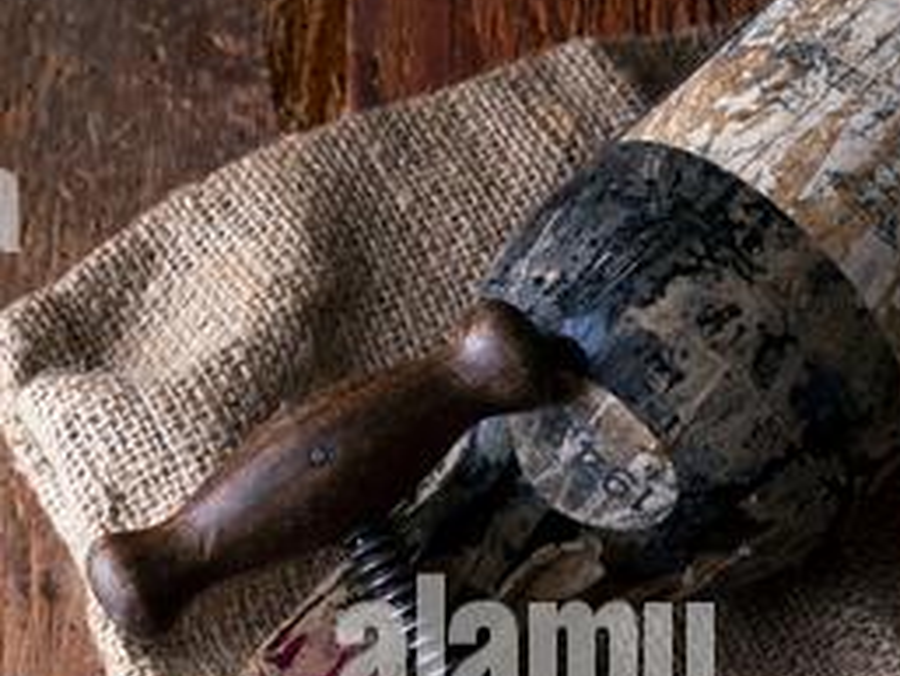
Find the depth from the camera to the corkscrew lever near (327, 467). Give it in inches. About 25.3 inches.
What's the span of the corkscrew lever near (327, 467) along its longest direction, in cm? About 8.3 centimeters.
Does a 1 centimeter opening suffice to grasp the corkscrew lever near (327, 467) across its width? Nope.
